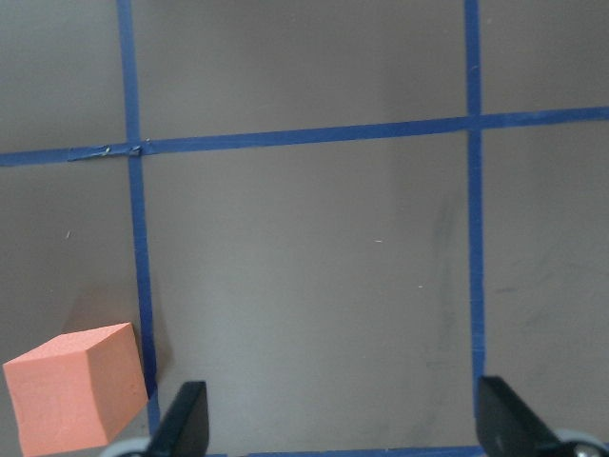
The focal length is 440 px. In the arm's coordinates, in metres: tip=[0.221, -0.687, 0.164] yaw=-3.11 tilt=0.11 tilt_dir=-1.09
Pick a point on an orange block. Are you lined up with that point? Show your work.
Orange block: pixel (77, 389)
Going straight down, the gripper lands at: (336, 307)
Error right in the picture ≈ -0.162 m
Error up in the picture ≈ -0.038 m
Picture right, in the arm's axes = (cos(yaw), sin(yaw)) = (cos(-3.11), sin(-3.11)) = (-1.000, -0.032)
Picture up, in the arm's axes = (-sin(yaw), cos(yaw)) = (0.032, -1.000)
Move = error right × picture right + error up × picture up = -0.162 × (-1.000, -0.032) + (-0.038) × (0.032, -1.000) = (0.161, 0.043) m
Goal = tip + move = (0.221, -0.687) + (0.161, 0.043) = (0.382, -0.644) m
Distance to move = √(0.161² + 0.043²) = 0.167 m
Lined up (within 0.02 m)? 0.167 ≥ 0.02, so no
